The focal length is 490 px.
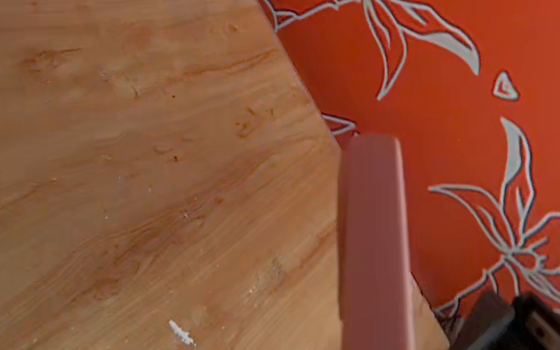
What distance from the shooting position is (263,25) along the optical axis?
74.8 centimetres

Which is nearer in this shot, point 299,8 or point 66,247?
point 66,247

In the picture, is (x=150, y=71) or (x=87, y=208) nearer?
(x=87, y=208)

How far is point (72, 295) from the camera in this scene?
42.5 cm

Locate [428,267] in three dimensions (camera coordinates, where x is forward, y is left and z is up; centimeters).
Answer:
(84.1, -26.2, -14.7)

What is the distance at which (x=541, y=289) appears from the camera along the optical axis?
0.744 metres

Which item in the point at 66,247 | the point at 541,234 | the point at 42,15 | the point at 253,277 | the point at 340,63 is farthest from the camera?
the point at 340,63

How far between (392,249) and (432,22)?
68.8cm

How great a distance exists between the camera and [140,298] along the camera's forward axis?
46.1cm

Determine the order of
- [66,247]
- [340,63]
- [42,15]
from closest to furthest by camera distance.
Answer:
[66,247], [42,15], [340,63]

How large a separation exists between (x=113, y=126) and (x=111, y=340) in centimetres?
18.2

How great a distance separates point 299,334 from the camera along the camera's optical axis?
1.866 feet

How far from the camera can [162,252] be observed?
0.491 m

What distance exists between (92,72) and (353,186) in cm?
47.0

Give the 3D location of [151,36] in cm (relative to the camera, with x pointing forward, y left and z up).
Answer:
(57.8, 14.2, 15.1)

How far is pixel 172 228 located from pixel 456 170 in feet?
1.509

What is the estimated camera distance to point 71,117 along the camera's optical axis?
478mm

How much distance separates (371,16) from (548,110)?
0.983 feet

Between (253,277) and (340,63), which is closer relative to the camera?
(253,277)

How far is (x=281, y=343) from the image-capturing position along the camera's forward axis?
21.60 inches

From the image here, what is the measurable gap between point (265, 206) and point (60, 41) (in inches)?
10.58

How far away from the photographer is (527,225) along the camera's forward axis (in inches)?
28.38

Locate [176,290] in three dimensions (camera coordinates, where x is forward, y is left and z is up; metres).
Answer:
(0.486, 0.089, -0.095)
